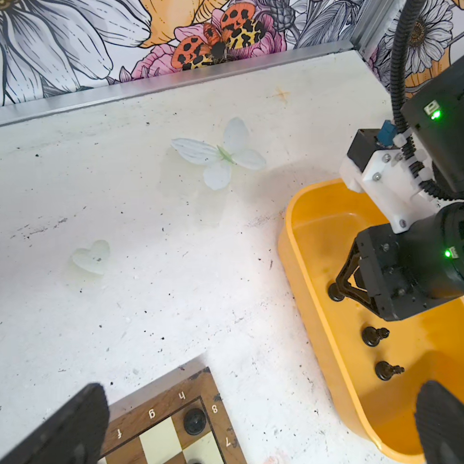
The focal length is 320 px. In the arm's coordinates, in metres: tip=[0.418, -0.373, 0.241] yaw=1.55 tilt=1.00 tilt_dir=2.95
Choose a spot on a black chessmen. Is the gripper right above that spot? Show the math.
Black chessmen: pixel (195, 419)
Going straight down, the gripper lands at: (197, 411)
Offset right in the picture ≈ -0.001 m
Offset up in the picture ≈ -0.005 m
Picture right, in the arm's axes = (cos(yaw), sin(yaw)) = (cos(1.55), sin(1.55)) = (0.021, 1.000)
Picture up, in the arm's axes = (-sin(yaw), cos(yaw)) = (-1.000, 0.021)
Move = offset right × picture right + offset up × picture up = -0.001 × (0.021, 1.000) + (-0.005) × (-1.000, 0.021) = (0.005, -0.001) m
New position = tip + move = (0.418, -0.373) + (0.005, -0.001) = (0.423, -0.374) m
Distance to move = √(0.005² + (-0.001)²) = 0.005 m
Lined up (within 0.02 m)? 0.005 < 0.02, so yes
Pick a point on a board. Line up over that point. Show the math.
Board: pixel (150, 449)
Going straight down, the gripper lands at: (197, 411)
Offset right in the picture ≈ -0.034 m
Offset up in the picture ≈ -0.023 m
Picture right, in the arm's axes = (cos(yaw), sin(yaw)) = (cos(1.55), sin(1.55)) = (0.021, 1.000)
Picture up, in the arm's axes = (-sin(yaw), cos(yaw)) = (-1.000, 0.021)
Move = offset right × picture right + offset up × picture up = -0.034 × (0.021, 1.000) + (-0.023) × (-1.000, 0.021) = (0.022, -0.034) m
New position = tip + move = (0.418, -0.373) + (0.022, -0.034) = (0.440, -0.407) m
Distance to move = √(0.022² + (-0.034)²) = 0.040 m
Lined up before moving (within 0.02 m)? 0.040 ≥ 0.02, so no
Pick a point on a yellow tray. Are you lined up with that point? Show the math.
Yellow tray: pixel (441, 350)
Going straight down, the gripper lands at: (197, 411)
Offset right in the picture ≈ 0.265 m
Offset up in the picture ≈ 0.054 m
Picture right, in the arm's axes = (cos(yaw), sin(yaw)) = (cos(1.55), sin(1.55)) = (0.021, 1.000)
Picture up, in the arm's axes = (-sin(yaw), cos(yaw)) = (-1.000, 0.021)
Move = offset right × picture right + offset up × picture up = 0.265 × (0.021, 1.000) + 0.054 × (-1.000, 0.021) = (-0.048, 0.266) m
New position = tip + move = (0.418, -0.373) + (-0.048, 0.266) = (0.370, -0.107) m
Distance to move = √((-0.048)² + 0.266²) = 0.270 m
Lined up (within 0.02 m)? 0.270 ≥ 0.02, so no
